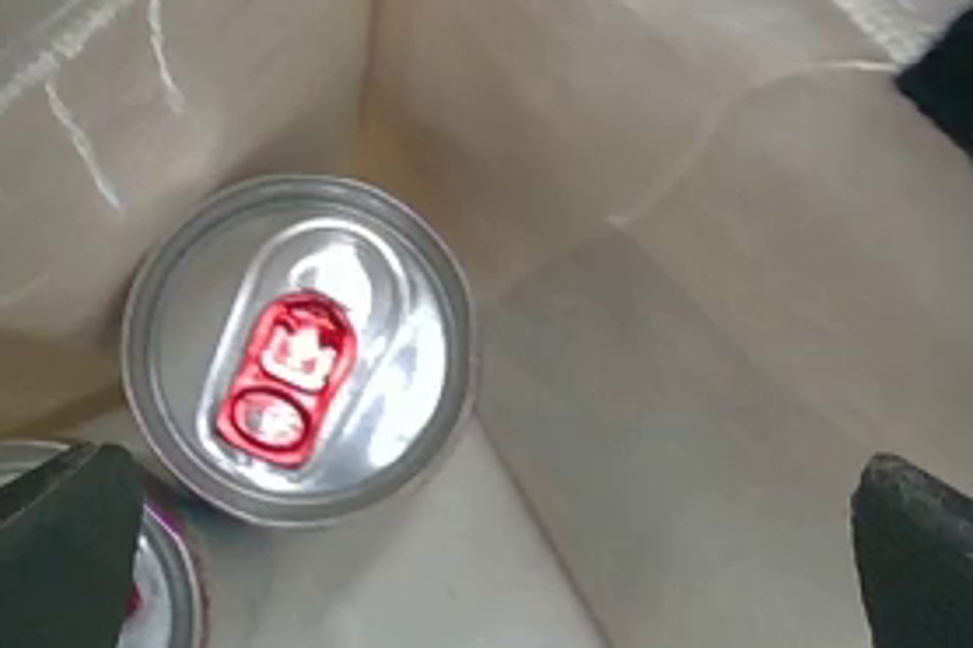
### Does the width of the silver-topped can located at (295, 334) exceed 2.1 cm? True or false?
True

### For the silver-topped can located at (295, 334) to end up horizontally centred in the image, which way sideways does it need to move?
Right

